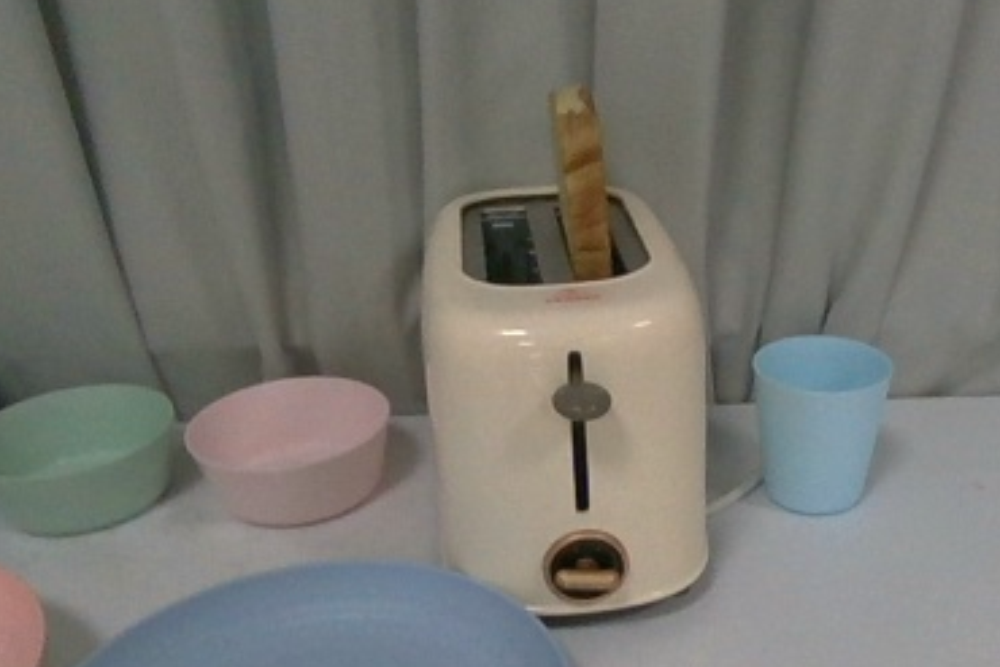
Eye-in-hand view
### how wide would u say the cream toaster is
12.6 centimeters

